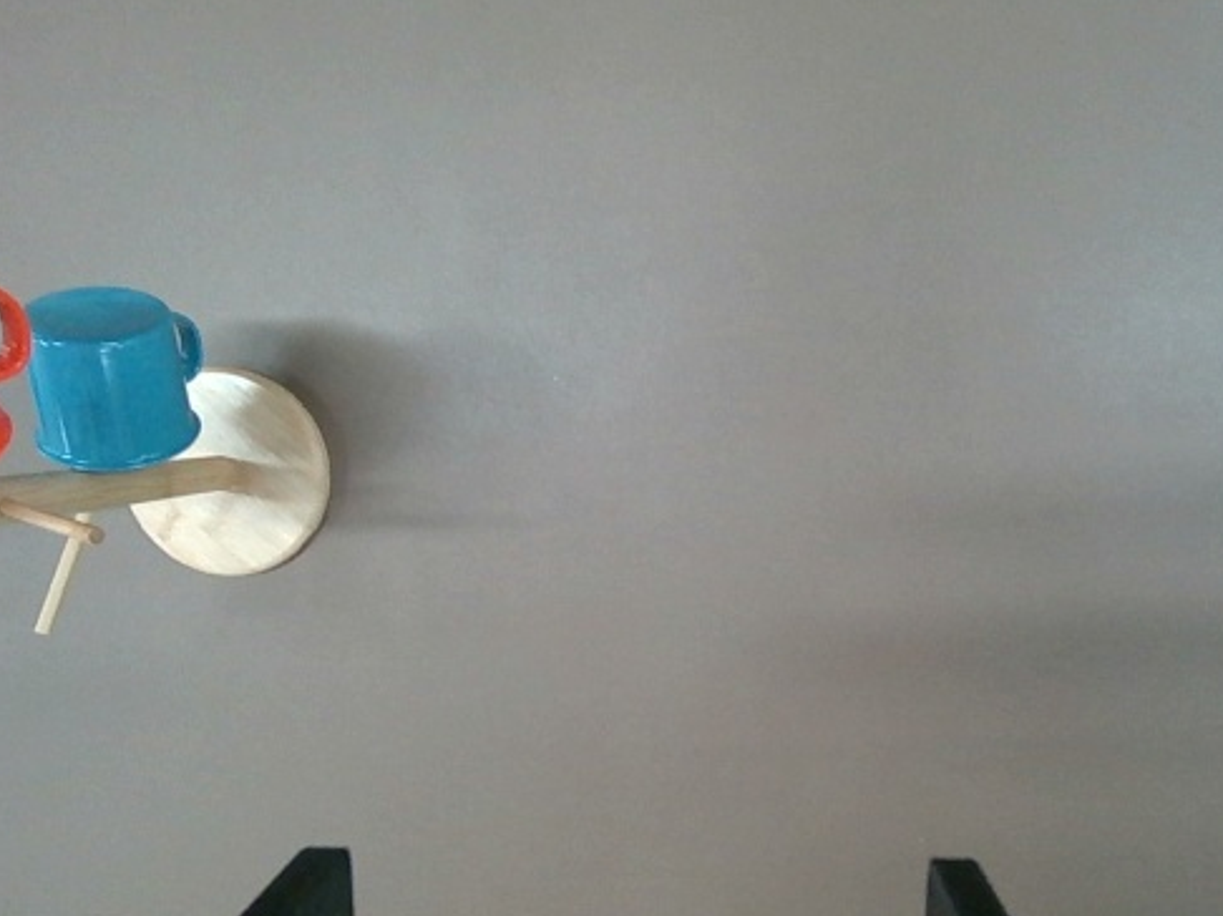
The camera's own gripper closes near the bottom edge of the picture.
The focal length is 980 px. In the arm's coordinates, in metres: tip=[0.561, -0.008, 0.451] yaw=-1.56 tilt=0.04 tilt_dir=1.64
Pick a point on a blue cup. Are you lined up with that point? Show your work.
Blue cup: at (117, 358)
Spot straight below the gripper: (716, 578)
Gap right in the picture: about -0.276 m
Gap up in the picture: about 0.128 m
Picture right, in the arm's axes = (cos(yaw), sin(yaw)) = (cos(-1.56), sin(-1.56)) = (0.011, -1.000)
Picture up, in the arm's axes = (-sin(yaw), cos(yaw)) = (1.000, 0.011)
Move = gap right * picture right + gap up * picture up = -0.276 * (0.011, -1.000) + 0.128 * (1.000, 0.011) = (0.125, 0.277) m
Target = tip + move = (0.561, -0.008) + (0.125, 0.277) = (0.686, 0.269) m
Length of the move = sqrt(0.125^2 + 0.277^2) = 0.304 m
Lined up (within 0.02 m)? 0.304 >= 0.02, so no
